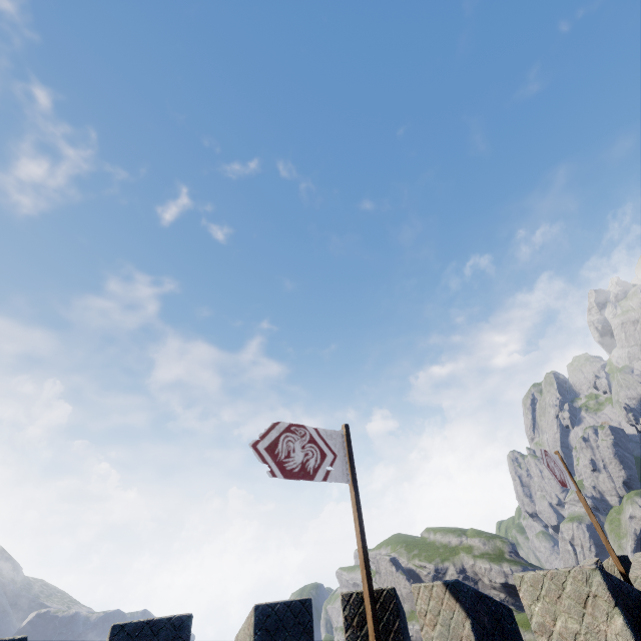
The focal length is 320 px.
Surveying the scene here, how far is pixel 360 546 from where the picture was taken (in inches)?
300

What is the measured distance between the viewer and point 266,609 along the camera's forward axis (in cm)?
667

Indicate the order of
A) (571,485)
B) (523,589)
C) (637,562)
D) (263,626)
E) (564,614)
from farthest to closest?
1. (571,485)
2. (637,562)
3. (263,626)
4. (523,589)
5. (564,614)

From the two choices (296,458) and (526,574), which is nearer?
(526,574)

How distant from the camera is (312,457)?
838 centimetres

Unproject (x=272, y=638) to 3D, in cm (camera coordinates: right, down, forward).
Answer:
(-96, 639, 644)

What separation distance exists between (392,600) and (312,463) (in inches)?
138

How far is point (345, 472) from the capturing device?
339 inches

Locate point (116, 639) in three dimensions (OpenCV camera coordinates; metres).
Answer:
(-3.48, 5.44, 5.47)

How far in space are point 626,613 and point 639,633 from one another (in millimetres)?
198

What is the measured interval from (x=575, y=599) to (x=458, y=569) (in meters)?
99.6

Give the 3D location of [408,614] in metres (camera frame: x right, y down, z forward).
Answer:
(21.35, 71.60, 78.06)

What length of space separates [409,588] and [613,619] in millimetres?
99337

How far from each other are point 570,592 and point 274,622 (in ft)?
18.0

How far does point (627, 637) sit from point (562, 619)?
0.75m

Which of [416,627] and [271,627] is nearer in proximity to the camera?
[271,627]

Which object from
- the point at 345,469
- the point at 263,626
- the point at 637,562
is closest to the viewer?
the point at 263,626

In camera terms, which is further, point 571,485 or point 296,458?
point 571,485

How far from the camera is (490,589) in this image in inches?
2968

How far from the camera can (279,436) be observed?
27.0ft

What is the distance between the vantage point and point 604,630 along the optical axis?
13.5 ft

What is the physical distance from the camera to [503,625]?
19.1 feet

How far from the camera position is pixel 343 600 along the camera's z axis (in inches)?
305
